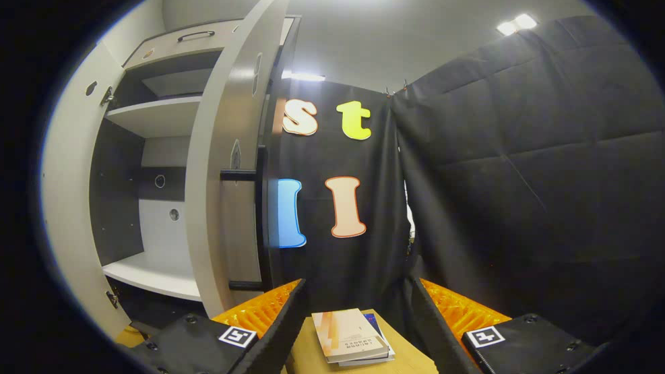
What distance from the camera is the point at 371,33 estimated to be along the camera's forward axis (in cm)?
103.1

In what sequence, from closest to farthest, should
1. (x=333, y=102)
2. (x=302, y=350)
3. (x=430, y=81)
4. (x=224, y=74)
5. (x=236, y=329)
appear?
1. (x=236, y=329)
2. (x=224, y=74)
3. (x=302, y=350)
4. (x=430, y=81)
5. (x=333, y=102)

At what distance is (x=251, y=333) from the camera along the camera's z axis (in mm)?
70

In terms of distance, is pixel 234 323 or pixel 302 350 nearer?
pixel 234 323

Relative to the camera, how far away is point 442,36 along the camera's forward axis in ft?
3.10

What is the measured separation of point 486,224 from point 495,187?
146 millimetres

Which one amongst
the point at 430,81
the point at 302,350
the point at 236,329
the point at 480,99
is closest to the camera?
the point at 236,329

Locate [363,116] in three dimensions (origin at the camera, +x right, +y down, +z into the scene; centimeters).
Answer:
(15.9, -43.4, 109.3)

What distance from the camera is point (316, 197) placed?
896 millimetres

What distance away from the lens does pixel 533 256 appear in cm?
38.1

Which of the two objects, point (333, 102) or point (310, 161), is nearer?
point (310, 161)

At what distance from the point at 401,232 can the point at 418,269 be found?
23.2 centimetres

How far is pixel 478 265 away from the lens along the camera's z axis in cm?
57.4

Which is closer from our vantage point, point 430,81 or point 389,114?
point 430,81

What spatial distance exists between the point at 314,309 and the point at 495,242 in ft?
2.57

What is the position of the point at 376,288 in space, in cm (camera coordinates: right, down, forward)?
(20.0, 55.3, 91.1)

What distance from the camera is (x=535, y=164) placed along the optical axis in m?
0.40

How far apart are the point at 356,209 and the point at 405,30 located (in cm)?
132.2

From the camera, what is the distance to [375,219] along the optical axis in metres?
0.98

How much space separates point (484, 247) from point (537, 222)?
0.23 metres

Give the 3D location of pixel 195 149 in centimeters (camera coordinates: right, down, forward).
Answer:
(-8.8, -2.7, 11.4)

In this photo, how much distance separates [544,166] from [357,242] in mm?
806

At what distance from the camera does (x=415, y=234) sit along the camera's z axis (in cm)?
99.1
